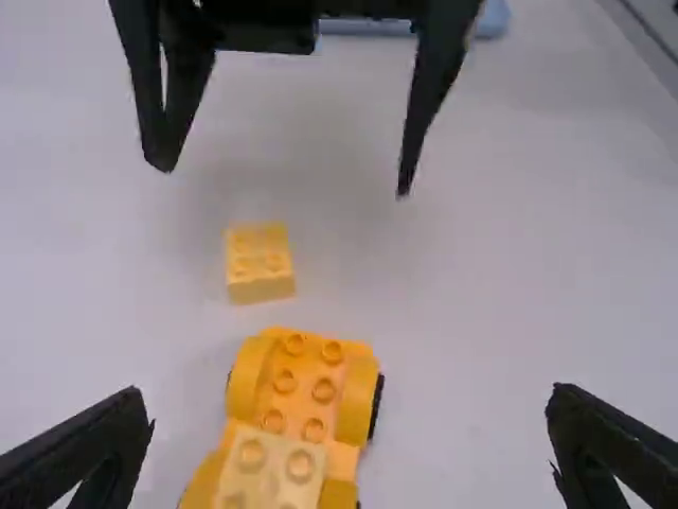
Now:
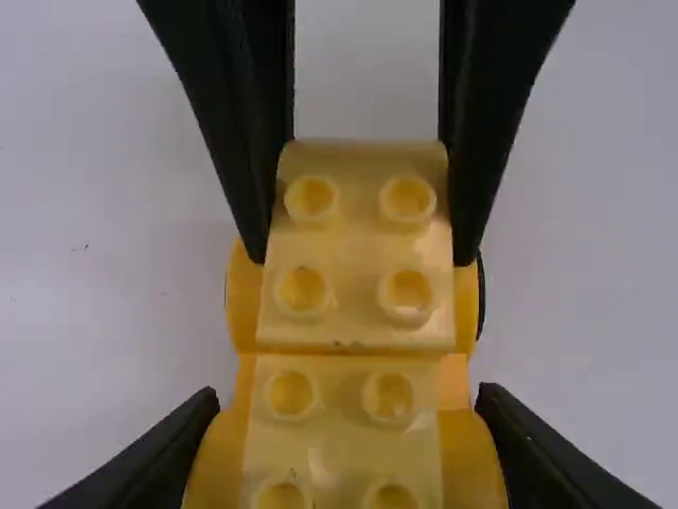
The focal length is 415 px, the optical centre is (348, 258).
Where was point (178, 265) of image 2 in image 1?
[224, 354]
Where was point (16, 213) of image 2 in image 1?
[115, 309]
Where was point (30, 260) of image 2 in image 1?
[125, 343]
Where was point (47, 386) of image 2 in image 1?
hidden
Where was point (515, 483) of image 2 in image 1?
on the gripper
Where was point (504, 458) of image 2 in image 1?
on the gripper
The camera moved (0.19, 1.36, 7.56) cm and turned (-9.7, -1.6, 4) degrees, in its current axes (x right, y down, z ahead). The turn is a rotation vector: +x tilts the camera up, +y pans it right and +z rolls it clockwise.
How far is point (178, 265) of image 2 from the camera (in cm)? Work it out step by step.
In image 1: (224, 354)
Lens distortion: small
Without the rotation = (224, 354) rotated by (9.7, 1.6, -4) degrees = (244, 289)
Shift in x = 244 - 178 = 66 px
Pixels from centre = 244 - 348 = -104 px
Depth = (focal length * move right - pixels from centre * move ahead) / shift = (415 * 0.19 - (-104) * 7.56) / 66 = (78.85 - (-786.24)) / 66 = 865.09 / 66 = 13.1 cm
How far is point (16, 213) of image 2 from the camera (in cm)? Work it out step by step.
In image 1: (115, 309)
Lens distortion: small
Without the rotation = (115, 309) rotated by (9.7, 1.6, -4) degrees = (134, 254)
Shift in x = 134 - 16 = 118 px
Pixels from centre = 134 - 348 = -214 px
Depth = (focal length * move right - pixels from centre * move ahead) / shift = (415 * 0.19 - (-214) * 7.56) / 118 = (78.85 - (-1617.84)) / 118 = 1696.69 / 118 = 14.4 cm
